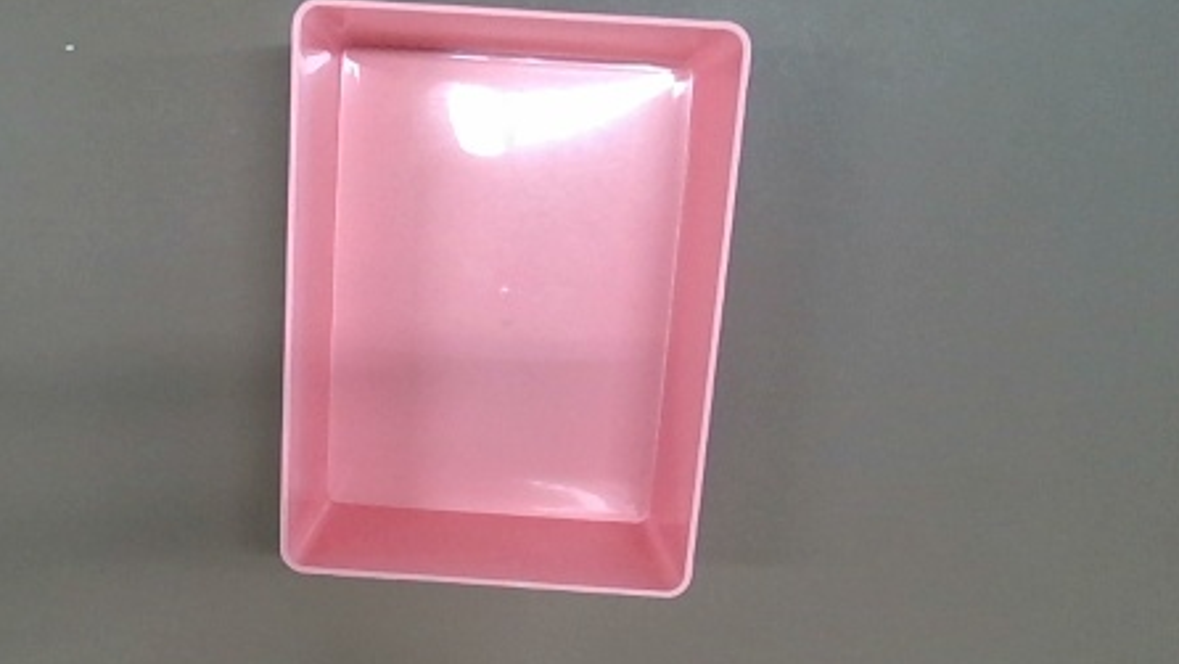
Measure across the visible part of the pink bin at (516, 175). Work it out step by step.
Real size ≈ 32.5 cm
Edges: (489, 582), (523, 11)
Apparent size = √((523 − 489)² + (582 − 11)²) = 572 px
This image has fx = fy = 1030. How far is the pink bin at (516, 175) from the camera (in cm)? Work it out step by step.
Distance = focal length × real size ÷ apparent size = 1030 × 32.5 ÷ 572 = 58.5 cm
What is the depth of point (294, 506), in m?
0.613
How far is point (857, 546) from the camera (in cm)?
69.0
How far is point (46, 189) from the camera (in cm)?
65.8
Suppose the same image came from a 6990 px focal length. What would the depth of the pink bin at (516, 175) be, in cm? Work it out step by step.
Distance = focal length × real size ÷ apparent size = 6990 × 32.5 ÷ 572 = 397.2 cm
